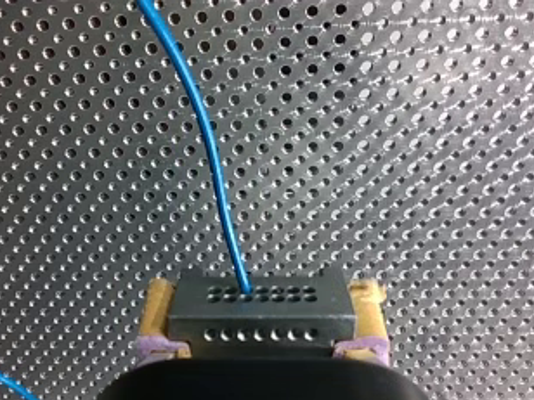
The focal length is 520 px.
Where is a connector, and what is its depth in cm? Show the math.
Pixel: (259, 314)
Opposite edges: (169, 314), (352, 314)
Apparent size = 352 - 169 = 183 px
Actual size ≈ 3.9 cm
Distance from the camera = focal length · actual size / apparent size = 520 · 3.9 / 183 = 11.1 cm
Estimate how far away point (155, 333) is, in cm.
11.4
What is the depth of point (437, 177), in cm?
42.0
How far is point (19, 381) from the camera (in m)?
0.554
